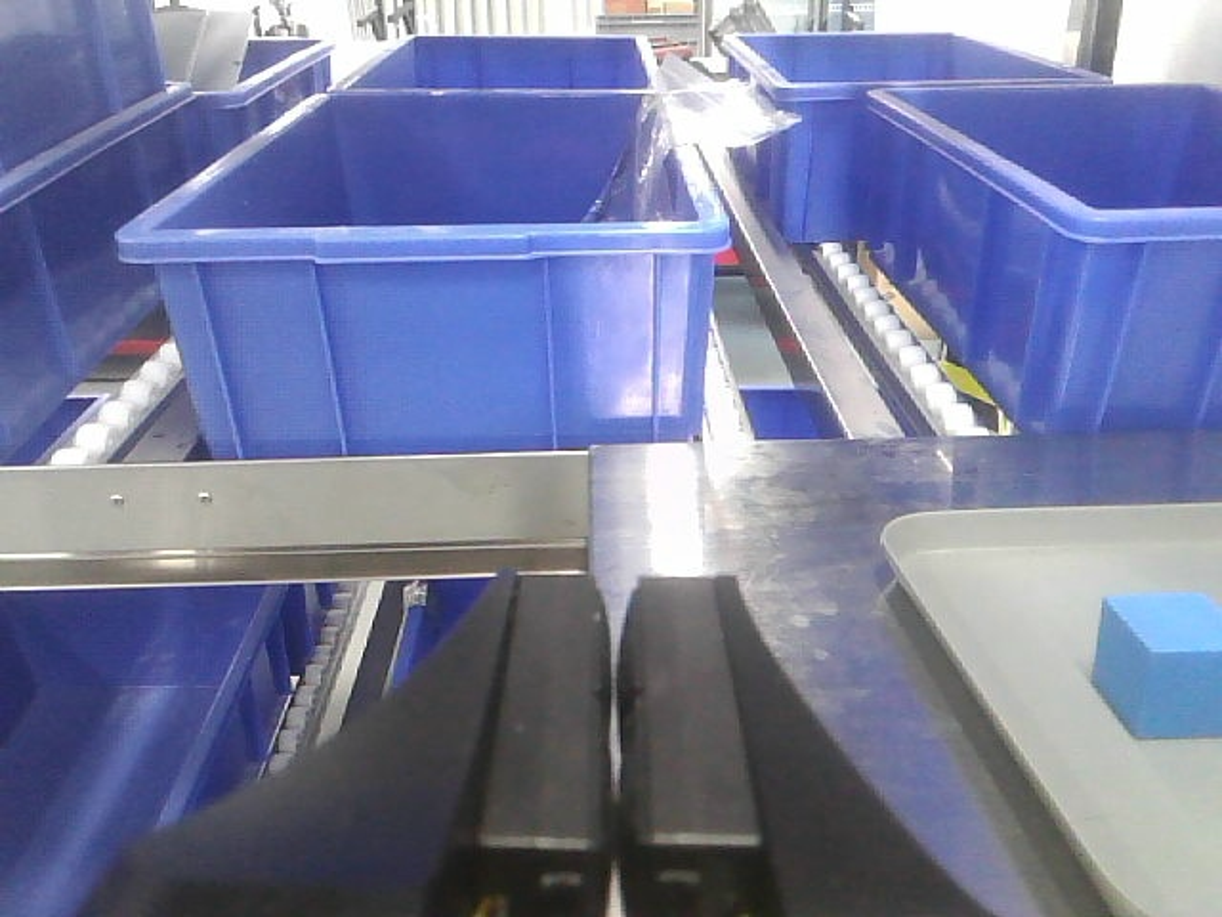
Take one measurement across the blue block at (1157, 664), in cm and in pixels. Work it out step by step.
Real size ~ 4.9 cm
Edges: (1157, 593), (1157, 736)
Apparent size = 736 - 593 = 143 px
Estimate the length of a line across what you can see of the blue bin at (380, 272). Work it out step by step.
Real size ~ 32.0 cm
Edges: (160, 279), (712, 263)
Apparent size = sqrt((712 - 160)**2 + (279 - 263)**2) = 552 px
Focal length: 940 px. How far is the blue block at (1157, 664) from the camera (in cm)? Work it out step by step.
Distance = focal length * real size / apparent size = 940 * 4.9 / 143 = 32.2 cm
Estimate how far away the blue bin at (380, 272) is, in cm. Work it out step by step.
Distance = focal length * real size / apparent size = 940 * 32.0 / 552 = 54.5 cm
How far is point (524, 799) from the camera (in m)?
0.079
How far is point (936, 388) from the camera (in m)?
0.716
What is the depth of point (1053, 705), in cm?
33.2
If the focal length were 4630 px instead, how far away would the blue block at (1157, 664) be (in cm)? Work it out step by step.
Distance = focal length * real size / apparent size = 4630 * 4.9 / 143 = 158.7 cm
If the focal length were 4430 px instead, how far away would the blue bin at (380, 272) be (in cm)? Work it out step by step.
Distance = focal length * real size / apparent size = 4430 * 32.0 / 552 = 256.8 cm
